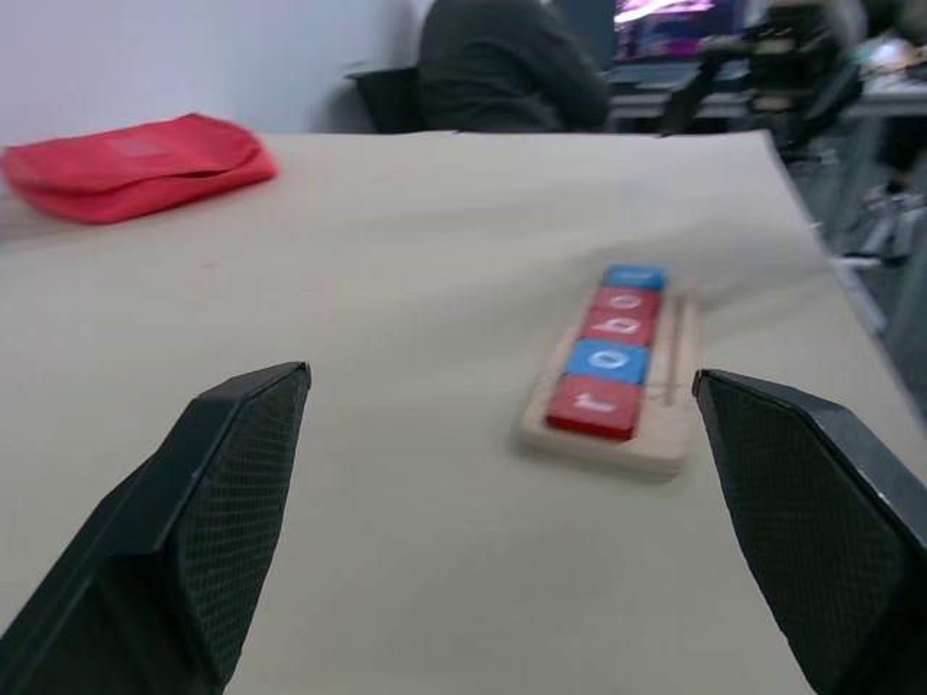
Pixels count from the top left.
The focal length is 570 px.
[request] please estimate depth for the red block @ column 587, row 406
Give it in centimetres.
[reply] Around 19.8 centimetres
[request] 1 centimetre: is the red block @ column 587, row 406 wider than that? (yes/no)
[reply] Yes
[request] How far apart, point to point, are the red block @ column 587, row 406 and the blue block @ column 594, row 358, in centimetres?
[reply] Around 3.2 centimetres
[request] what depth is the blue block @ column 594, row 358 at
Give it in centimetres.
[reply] Around 22.4 centimetres
